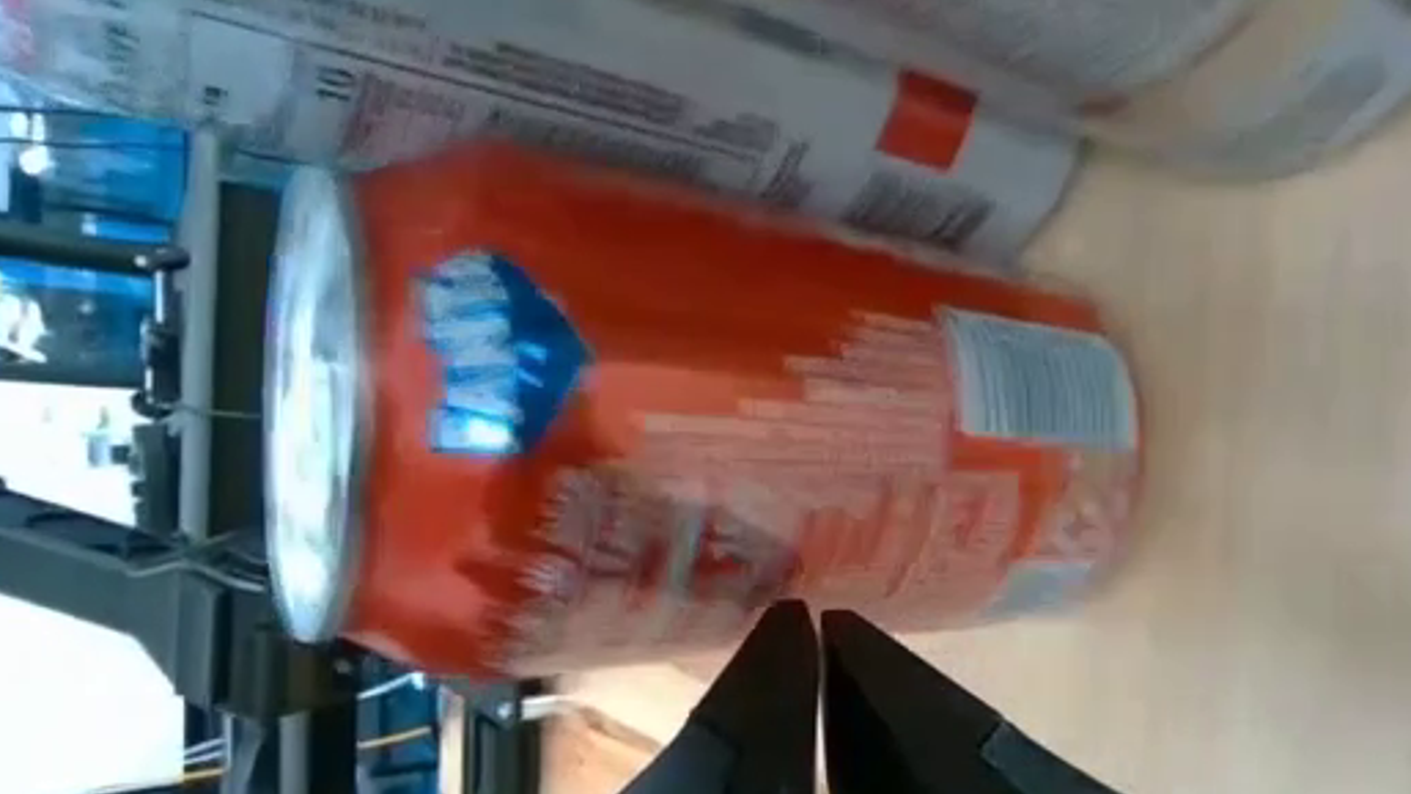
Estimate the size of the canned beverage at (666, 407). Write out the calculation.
Real size ≈ 13.1 cm
Edge pixels: (267, 407), (1135, 407)
Apparent size = 1135 - 267 = 868 px
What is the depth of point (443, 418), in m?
0.096
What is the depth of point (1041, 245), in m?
0.168
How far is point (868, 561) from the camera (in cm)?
12.7
